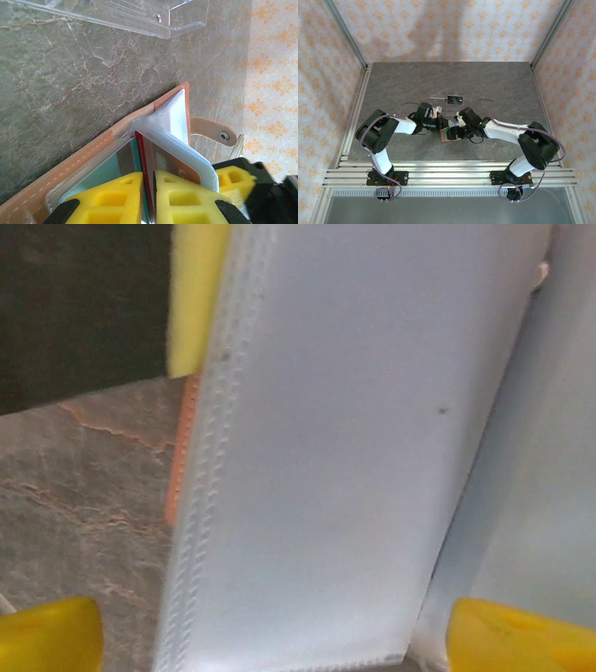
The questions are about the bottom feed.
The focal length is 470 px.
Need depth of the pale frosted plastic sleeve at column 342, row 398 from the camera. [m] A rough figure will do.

approx. 0.07 m

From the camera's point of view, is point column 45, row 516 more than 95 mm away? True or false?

true

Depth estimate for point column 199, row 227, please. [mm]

approx. 59 mm

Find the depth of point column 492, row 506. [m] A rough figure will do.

approx. 0.11 m

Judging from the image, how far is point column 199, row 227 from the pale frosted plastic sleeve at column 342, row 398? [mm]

approx. 32 mm

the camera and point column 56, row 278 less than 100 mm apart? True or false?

true

